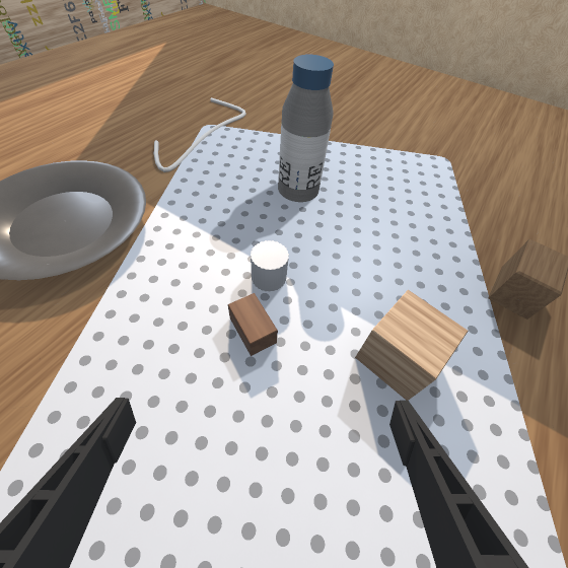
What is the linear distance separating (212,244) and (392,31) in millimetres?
534

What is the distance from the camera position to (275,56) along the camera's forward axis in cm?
53.4

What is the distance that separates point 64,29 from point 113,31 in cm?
8.4

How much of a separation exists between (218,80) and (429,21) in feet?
1.15

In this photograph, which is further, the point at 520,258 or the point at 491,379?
the point at 520,258

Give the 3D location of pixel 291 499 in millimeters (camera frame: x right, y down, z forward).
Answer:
(4, 117, 171)

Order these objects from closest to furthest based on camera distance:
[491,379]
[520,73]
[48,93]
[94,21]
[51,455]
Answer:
[51,455] → [491,379] → [48,93] → [520,73] → [94,21]

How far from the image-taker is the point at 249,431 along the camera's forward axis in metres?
0.19

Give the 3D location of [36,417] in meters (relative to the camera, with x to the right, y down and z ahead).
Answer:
(-0.147, 0.079, 0.187)

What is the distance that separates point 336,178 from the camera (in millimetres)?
342

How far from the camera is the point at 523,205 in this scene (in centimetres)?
33.8

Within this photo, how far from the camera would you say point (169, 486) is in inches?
6.75

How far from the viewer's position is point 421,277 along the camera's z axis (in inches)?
10.56

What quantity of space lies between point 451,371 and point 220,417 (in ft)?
0.52

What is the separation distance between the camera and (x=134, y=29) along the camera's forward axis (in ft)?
1.85

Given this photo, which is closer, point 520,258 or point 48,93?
point 520,258

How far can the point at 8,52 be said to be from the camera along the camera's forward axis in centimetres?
45.5
